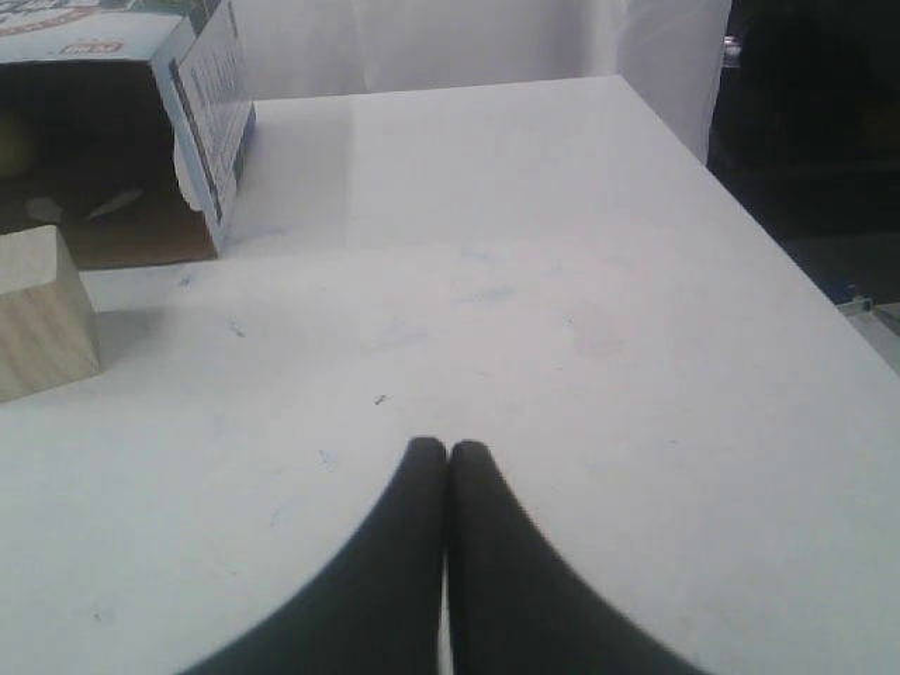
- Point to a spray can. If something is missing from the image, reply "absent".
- absent
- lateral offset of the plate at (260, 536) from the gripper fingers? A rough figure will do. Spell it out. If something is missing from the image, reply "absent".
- absent
- is the cube at (42, 310) on the gripper's right side
Answer yes or no. If something is missing from the image, reply "absent".
- no
- Give the pixel coordinates of any box. If something is missing from the image, reply "absent".
- (211, 86)
